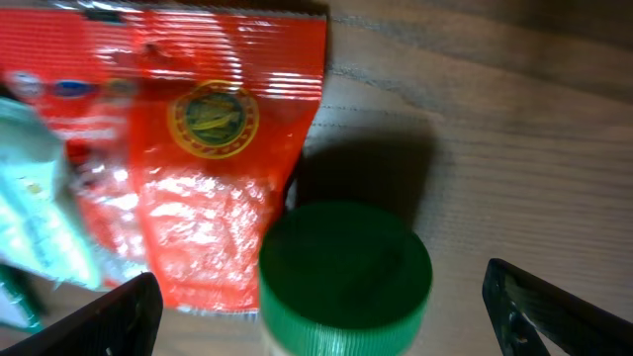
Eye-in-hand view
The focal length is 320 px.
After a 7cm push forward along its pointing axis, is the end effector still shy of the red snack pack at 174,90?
No
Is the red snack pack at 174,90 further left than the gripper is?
Yes
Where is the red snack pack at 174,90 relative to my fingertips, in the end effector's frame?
4.8cm to the left, then 5.2cm up, then 3.9cm forward
